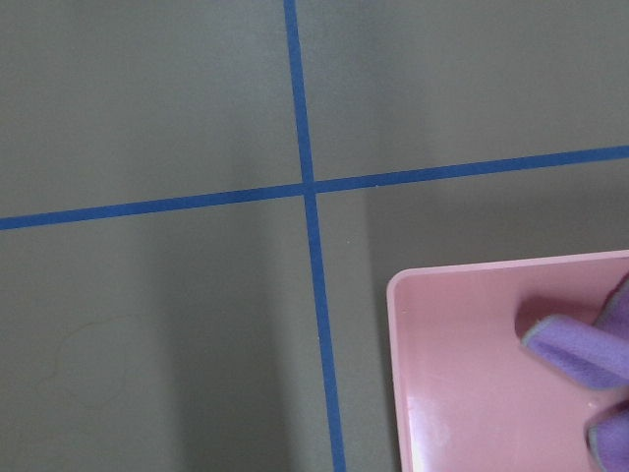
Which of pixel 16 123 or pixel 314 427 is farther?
pixel 16 123

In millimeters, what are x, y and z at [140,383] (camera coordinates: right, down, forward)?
(-148, 126, 382)

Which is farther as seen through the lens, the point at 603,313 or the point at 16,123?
the point at 16,123

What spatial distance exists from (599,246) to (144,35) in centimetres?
42.1

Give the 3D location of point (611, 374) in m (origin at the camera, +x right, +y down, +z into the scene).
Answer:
(0.221, 0.104, 0.338)

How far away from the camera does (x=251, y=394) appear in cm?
37.7

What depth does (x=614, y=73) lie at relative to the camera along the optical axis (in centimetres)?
37.3

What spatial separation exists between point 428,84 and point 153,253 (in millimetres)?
272

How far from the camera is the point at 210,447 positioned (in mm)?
377

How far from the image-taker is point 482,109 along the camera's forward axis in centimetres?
37.7

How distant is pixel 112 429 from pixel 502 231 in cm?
36.4

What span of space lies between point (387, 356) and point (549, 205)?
7.14 inches

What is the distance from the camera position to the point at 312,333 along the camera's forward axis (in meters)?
0.377

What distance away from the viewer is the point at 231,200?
15.17 inches

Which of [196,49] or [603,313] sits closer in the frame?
[603,313]

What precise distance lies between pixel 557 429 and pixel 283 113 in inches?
13.39

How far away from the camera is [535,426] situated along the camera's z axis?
1.187 feet

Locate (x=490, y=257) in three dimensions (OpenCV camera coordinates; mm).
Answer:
(143, 18, 372)

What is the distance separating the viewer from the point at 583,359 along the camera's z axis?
0.327m

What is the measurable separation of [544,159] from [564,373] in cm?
17.3

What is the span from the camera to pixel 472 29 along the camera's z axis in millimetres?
381
